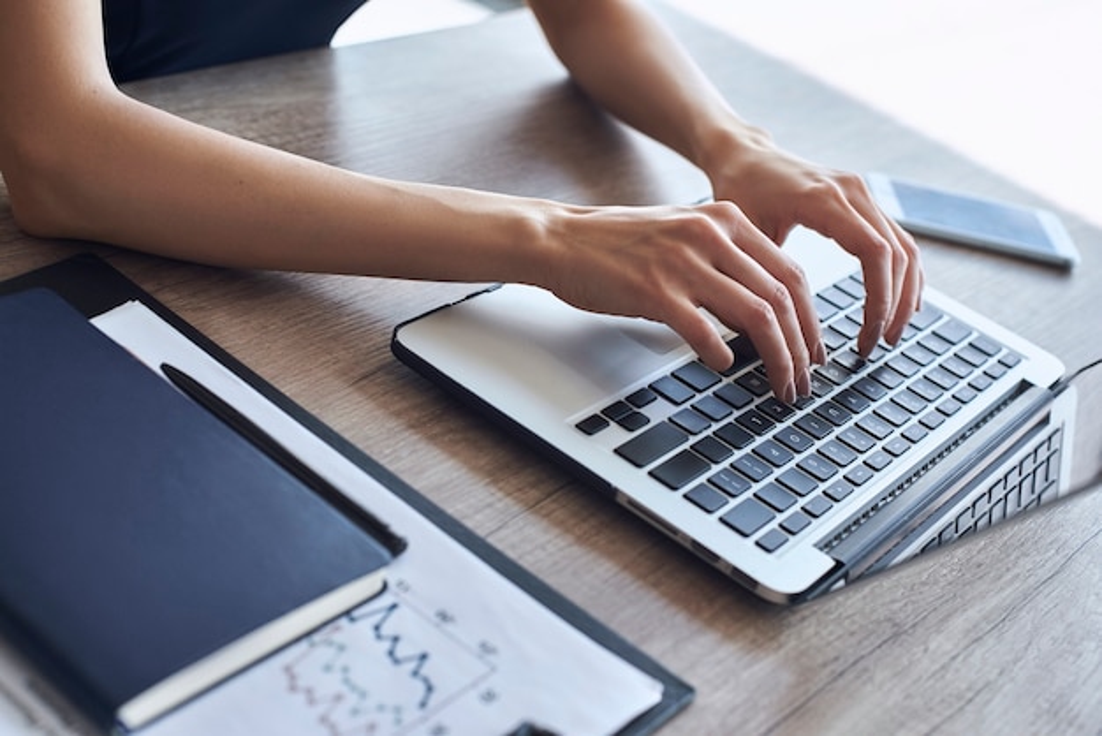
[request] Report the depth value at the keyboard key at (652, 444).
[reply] 70.7 centimetres
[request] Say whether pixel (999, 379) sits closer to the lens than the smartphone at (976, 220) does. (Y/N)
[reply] Y
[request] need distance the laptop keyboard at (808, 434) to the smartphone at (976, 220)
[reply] 25.3 centimetres
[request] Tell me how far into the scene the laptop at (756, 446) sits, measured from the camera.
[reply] 72.1 centimetres
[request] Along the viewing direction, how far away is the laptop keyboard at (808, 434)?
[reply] 73.5 centimetres
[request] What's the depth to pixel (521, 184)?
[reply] 89.8 centimetres
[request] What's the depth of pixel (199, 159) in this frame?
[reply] 77.2 centimetres
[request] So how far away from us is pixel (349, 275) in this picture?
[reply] 79.2 centimetres
